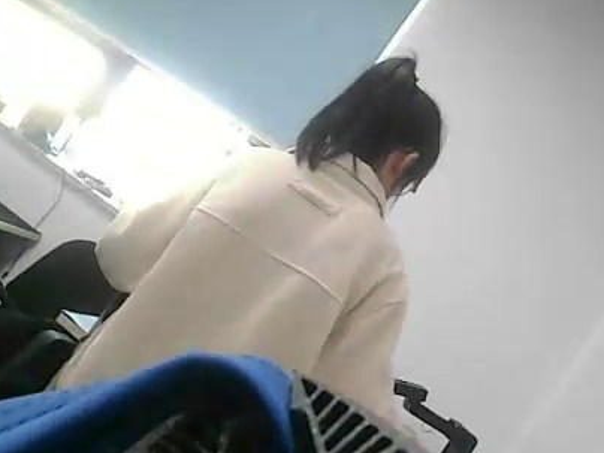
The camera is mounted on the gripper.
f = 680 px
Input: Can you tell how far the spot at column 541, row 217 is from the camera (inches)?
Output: 75.8 in
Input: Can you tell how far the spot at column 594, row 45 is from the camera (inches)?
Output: 78.9 in
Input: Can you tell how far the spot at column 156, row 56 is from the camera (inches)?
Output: 85.2 in
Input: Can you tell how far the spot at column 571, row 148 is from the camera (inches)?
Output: 76.7 in
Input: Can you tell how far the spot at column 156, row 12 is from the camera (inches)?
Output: 86.2 in
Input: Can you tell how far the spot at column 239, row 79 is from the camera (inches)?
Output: 83.2 in
